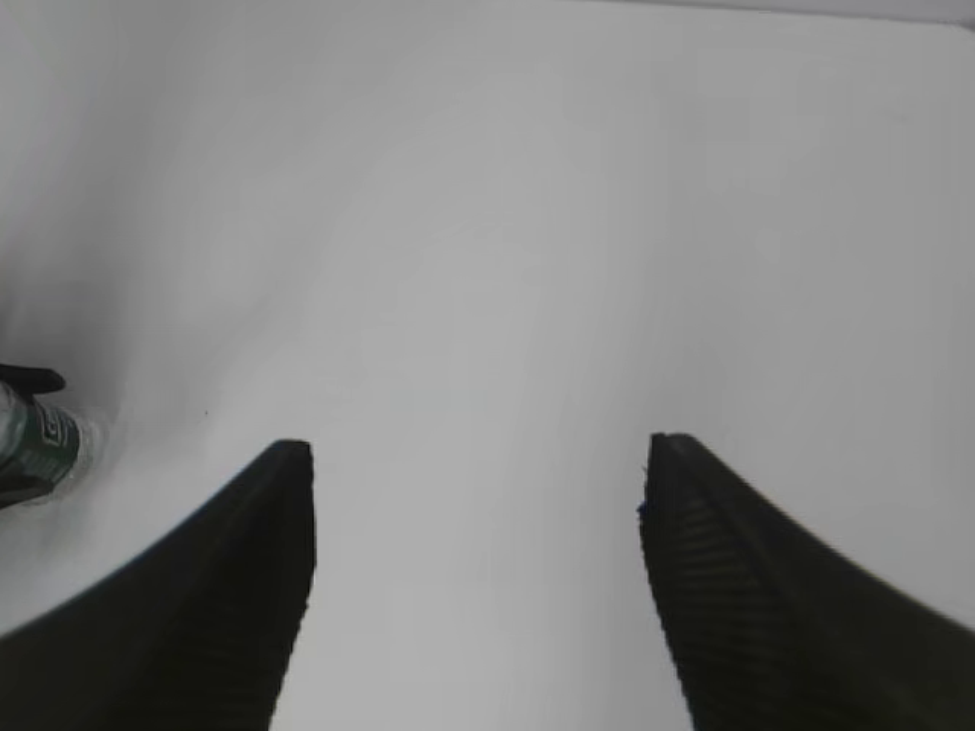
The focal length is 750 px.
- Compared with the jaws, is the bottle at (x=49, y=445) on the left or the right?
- Left, as far as I can tell.
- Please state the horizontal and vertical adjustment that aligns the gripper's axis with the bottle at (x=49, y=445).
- Shift 23.3 cm left and 15.1 cm down.
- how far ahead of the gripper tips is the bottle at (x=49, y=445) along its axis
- The bottle at (x=49, y=445) is 25.7 cm ahead.
